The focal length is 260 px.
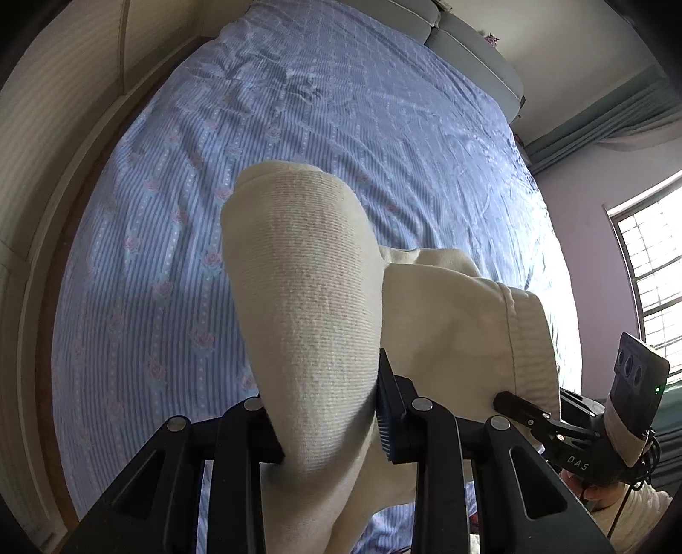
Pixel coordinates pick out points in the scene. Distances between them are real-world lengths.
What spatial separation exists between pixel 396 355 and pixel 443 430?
0.342 ft

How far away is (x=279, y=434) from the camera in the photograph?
68 mm

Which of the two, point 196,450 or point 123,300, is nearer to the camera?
point 196,450

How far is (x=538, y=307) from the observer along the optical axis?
0.188 metres

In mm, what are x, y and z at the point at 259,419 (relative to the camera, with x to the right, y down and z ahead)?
(-25, 42, 75)

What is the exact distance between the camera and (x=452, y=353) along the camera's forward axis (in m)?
0.179

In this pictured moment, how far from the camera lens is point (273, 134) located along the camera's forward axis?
34.9cm

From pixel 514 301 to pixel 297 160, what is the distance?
33.5 centimetres

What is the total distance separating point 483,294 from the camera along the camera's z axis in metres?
0.191

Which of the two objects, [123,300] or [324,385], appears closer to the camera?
[324,385]

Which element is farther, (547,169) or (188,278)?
(547,169)

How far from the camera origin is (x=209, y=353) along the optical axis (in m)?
0.239

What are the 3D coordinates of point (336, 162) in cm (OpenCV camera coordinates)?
(-0.2, -20.1, 38.3)

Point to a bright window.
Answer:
(652, 264)

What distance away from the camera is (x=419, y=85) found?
706mm

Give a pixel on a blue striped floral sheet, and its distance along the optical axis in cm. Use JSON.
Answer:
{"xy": [299, 128], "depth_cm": 37.3}

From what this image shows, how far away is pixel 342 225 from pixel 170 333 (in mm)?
227

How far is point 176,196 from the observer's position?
26.2 cm

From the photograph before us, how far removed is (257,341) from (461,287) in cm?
17.0
